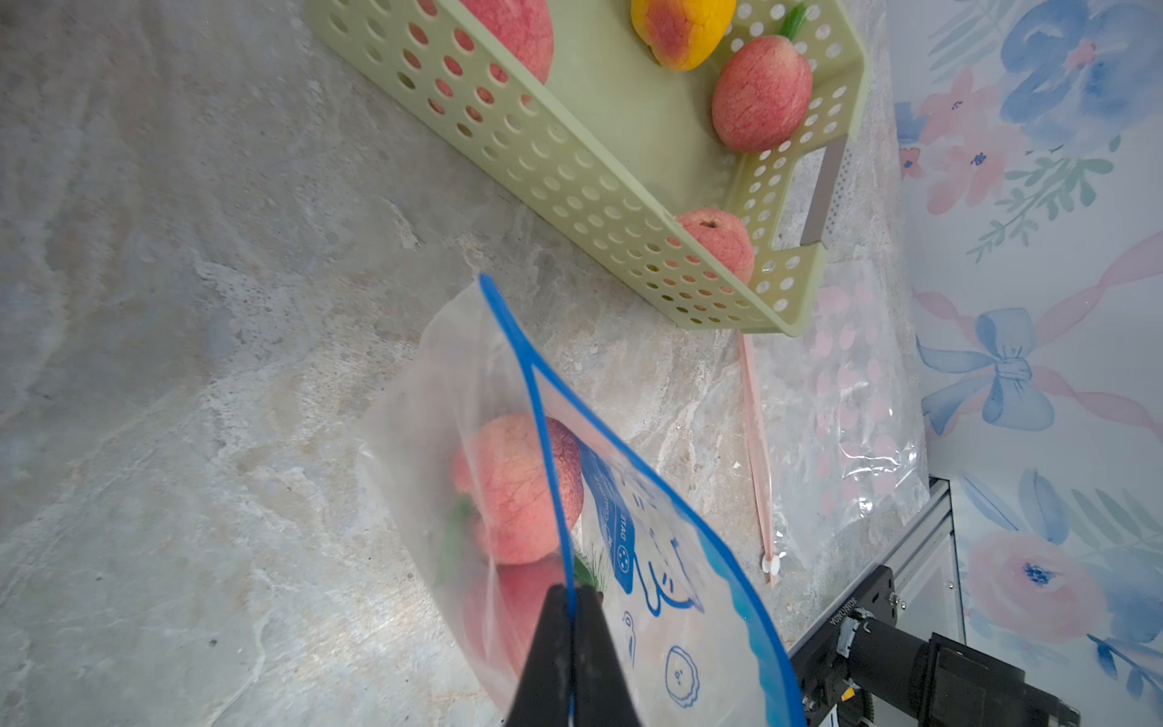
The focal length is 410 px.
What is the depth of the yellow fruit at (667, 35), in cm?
26.0
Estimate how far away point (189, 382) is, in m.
0.161
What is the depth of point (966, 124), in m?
0.477
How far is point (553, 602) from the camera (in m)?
0.086
